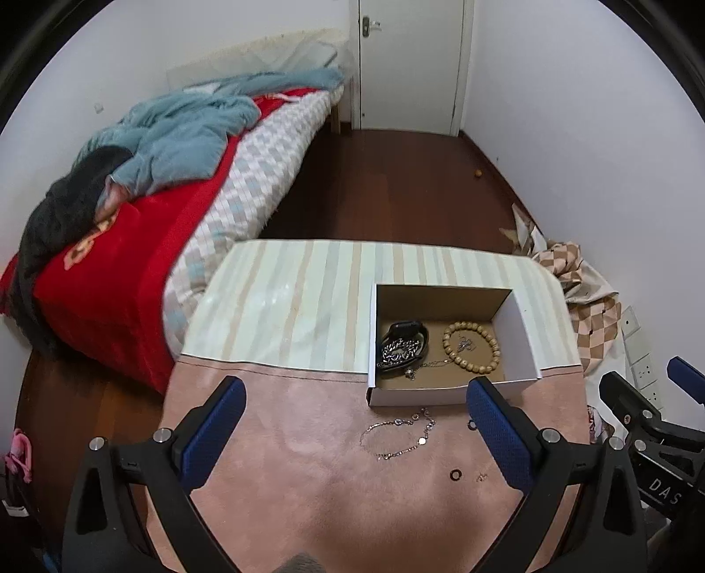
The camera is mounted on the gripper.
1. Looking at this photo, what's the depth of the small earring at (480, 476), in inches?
About 8.8in.
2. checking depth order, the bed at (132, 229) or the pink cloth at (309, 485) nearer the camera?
The pink cloth.
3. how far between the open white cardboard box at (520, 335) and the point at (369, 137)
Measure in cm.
About 203.1cm.
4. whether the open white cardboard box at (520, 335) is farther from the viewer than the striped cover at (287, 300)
No.
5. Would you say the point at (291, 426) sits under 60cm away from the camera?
Yes.
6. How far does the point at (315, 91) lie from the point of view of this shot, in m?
About 1.147m.
